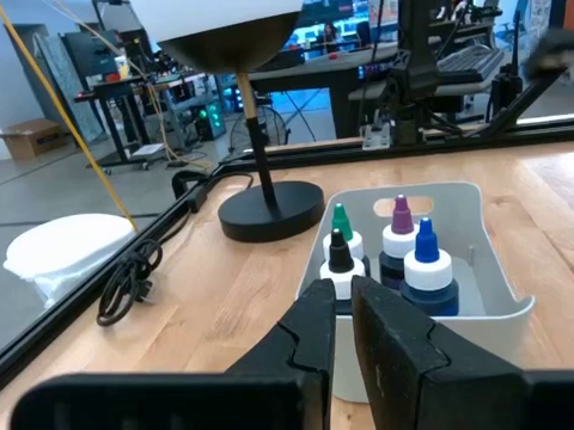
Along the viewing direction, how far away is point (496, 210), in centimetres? Around 46.1cm
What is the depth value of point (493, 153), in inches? Around 25.3in
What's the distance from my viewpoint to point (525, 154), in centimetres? Around 60.9cm
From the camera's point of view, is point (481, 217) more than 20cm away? Yes
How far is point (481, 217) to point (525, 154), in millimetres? Around 368mm
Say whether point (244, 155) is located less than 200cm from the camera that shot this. Yes
